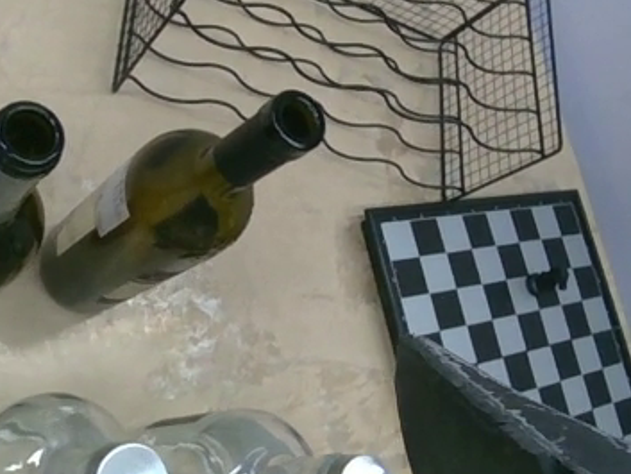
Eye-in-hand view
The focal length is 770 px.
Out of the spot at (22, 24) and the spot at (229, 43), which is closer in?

the spot at (22, 24)

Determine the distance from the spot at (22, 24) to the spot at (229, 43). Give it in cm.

about 19.3 cm

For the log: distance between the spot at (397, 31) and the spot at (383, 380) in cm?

about 37.6 cm

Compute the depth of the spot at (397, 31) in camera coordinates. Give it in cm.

about 84.3 cm

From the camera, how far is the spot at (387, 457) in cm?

about 68.6 cm

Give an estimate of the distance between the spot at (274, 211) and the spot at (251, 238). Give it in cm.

about 3.7 cm

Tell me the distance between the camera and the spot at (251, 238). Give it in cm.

about 66.4 cm

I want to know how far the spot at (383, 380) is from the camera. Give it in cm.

about 70.7 cm

